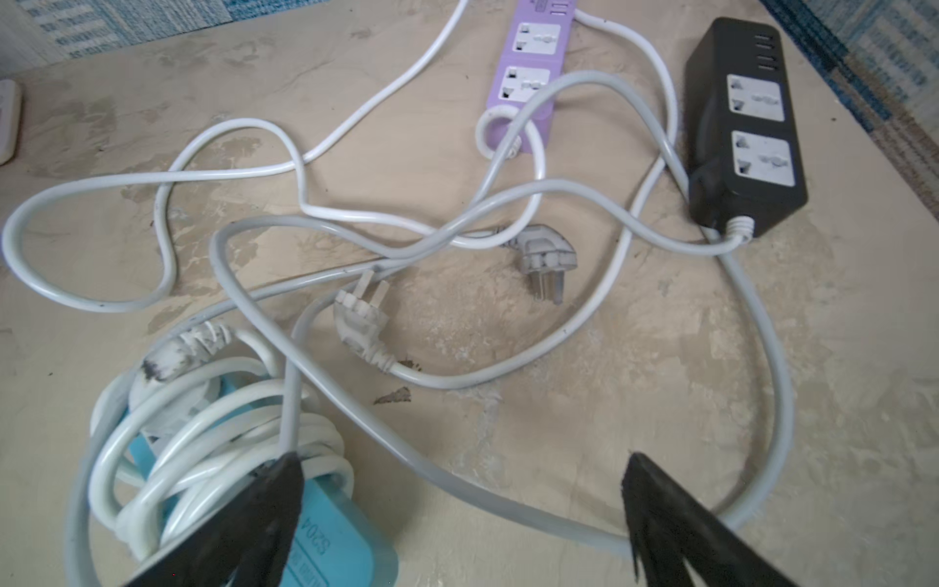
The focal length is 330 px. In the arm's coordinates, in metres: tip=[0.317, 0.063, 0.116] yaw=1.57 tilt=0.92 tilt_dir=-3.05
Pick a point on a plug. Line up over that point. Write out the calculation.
Plug: pixel (549, 255)
Going straight down, the gripper lands at: (486, 470)
Offset right in the picture ~ 0.041 m
Offset up in the picture ~ 0.107 m
Picture right, in the arm's axes = (cos(yaw), sin(yaw)) = (cos(1.57), sin(1.57)) = (0.001, 1.000)
Picture up, in the arm's axes = (-sin(yaw), cos(yaw)) = (-1.000, 0.001)
Move = offset right * picture right + offset up * picture up = 0.041 * (0.001, 1.000) + 0.107 * (-1.000, 0.001) = (-0.107, 0.041) m
Goal = tip + move = (0.317, 0.063) + (-0.107, 0.041) = (0.210, 0.104) m
Distance to move = sqrt((-0.107)**2 + 0.041**2) = 0.115 m
Already lined up (within 0.02 m)? 0.115 >= 0.02, so no
